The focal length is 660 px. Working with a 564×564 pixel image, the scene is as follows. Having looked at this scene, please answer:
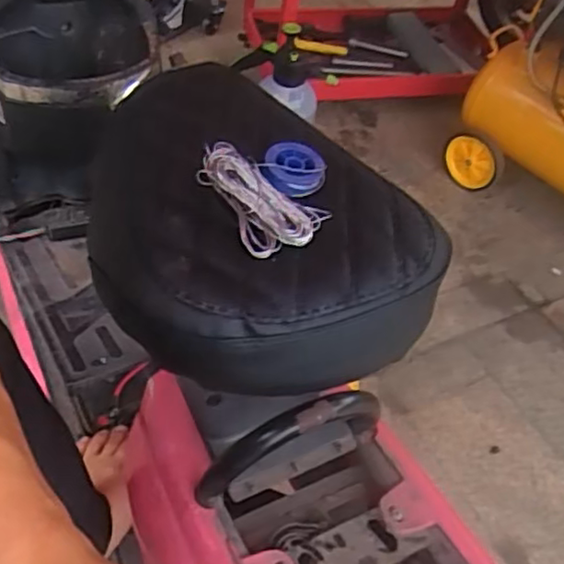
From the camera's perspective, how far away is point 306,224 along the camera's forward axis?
38.3cm

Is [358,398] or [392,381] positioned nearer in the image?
[358,398]

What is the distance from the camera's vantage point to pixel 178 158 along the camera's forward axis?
0.420 metres

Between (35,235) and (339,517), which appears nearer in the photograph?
(339,517)

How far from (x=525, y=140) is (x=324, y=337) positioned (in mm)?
1276

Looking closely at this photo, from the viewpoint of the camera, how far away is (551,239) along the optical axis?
1.498 m

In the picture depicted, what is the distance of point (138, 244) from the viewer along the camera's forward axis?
383mm

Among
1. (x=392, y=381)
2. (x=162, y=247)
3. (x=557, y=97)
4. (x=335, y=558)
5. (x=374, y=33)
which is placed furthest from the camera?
(x=374, y=33)

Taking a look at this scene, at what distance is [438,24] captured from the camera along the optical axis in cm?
192.2

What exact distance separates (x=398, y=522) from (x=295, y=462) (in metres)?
0.086

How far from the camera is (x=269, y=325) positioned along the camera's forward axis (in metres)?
0.355

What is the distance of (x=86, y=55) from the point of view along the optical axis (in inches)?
33.32

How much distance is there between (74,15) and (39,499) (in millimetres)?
707

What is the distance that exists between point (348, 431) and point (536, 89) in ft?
3.745

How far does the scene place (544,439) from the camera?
117.6cm

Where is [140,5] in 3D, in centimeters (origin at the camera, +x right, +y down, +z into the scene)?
(-18.5, -36.0, 84.0)

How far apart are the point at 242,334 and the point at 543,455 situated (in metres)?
0.960

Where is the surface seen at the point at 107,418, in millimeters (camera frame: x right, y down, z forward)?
(-192, 149, 731)

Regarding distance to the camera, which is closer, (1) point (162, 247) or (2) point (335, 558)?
(1) point (162, 247)

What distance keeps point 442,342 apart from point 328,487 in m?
0.783

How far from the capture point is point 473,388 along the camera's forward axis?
48.43 inches

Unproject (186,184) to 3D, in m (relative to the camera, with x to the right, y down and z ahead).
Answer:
(-0.060, -0.061, 0.409)

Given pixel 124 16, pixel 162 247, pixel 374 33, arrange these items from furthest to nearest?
pixel 374 33 → pixel 124 16 → pixel 162 247
